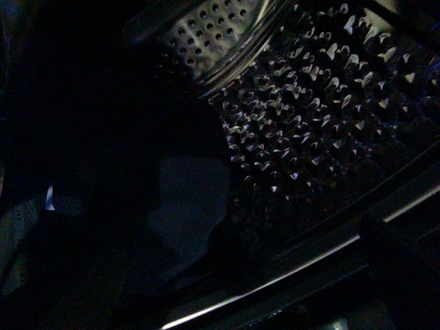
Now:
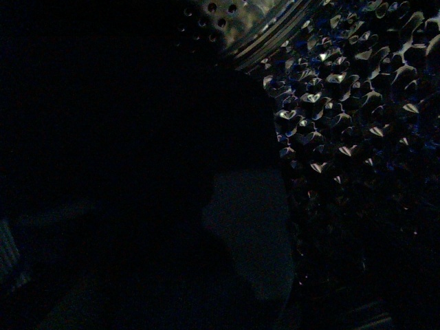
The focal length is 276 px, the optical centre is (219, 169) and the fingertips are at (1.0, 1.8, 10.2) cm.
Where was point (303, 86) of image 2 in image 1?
[250, 108]
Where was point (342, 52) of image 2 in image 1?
[275, 84]
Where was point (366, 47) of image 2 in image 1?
[290, 81]
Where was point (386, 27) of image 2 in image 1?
[302, 68]
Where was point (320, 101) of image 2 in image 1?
[262, 119]
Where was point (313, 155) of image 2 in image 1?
[256, 158]
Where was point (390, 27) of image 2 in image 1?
[305, 68]
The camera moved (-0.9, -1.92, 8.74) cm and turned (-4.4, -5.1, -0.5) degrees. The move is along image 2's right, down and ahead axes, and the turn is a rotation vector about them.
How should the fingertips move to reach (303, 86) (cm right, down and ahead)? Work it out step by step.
Same point in image 1: (250, 108)
Lens distortion: small
With the camera's turn undone = (250, 108) rotated by (4.4, 5.1, 0.5) degrees = (277, 85)
Parallax in x = 277 - 303 = -26 px
Pixels from centre = 277 - 219 = 58 px
Depth = (focal length * move right - pixels from centre * move ahead) / parallax = (276 * (-0.9) - 58 * 8.74) / (-26) = (-248.4 - 506.92) / (-26) = -755.32 / (-26) = 29.1 cm
Right of the camera = (x - centre x) * depth / focal length = (303 - 219) * 29.1 / 276 = 8.9 cm
Down from the camera = (y - centre y) * depth / focal length = (86 - 169) * 29.1 / 276 = -8.8 cm
Offset = (right, down, depth) - fingertips = (8.9, -8.8, 29.1) - (1.0, 1.8, 10.2) = (7.9, -10.6, 18.9) cm
Is that point where the fingertips would close? no
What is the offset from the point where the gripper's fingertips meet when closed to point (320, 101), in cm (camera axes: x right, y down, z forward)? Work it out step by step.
Same point in image 1: (262, 119)
Lens distortion: small
With the camera's turn undone = (262, 119) rotated by (4.4, 5.1, 0.5) degrees = (289, 96)
Parallax in x = 289 - 320 = -31 px
Pixels from centre = 289 - 219 = 70 px
Depth = (focal length * move right - pixels from centre * move ahead) / parallax = (276 * (-0.9) - 70 * 8.74) / (-31) = (-248.4 - 611.8) / (-31) = -860.2 / (-31) = 27.7 cm
Right of the camera = (x - centre x) * depth / focal length = (320 - 219) * 27.7 / 276 = 10.1 cm
Down from the camera = (y - centre y) * depth / focal length = (101 - 169) * 27.7 / 276 = -6.8 cm
Offset = (right, down, depth) - fingertips = (10.1, -6.8, 27.7) - (1.0, 1.8, 10.2) = (9.1, -8.6, 17.5) cm
Is that point where the fingertips would close? no
